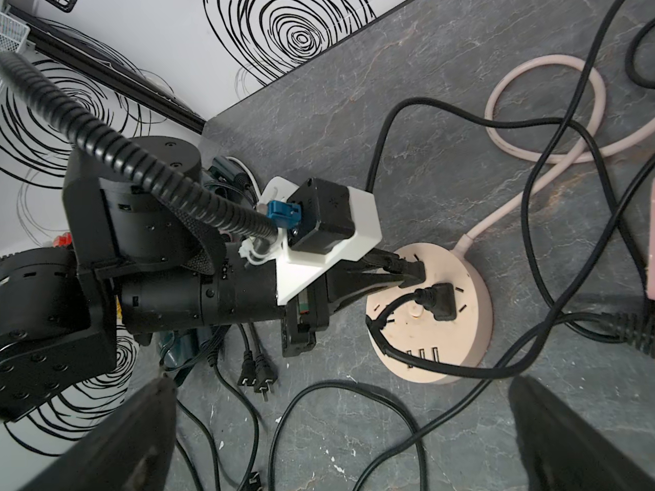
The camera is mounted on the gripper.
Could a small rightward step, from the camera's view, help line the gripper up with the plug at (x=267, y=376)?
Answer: No.
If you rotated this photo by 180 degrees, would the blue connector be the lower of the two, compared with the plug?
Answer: Yes.
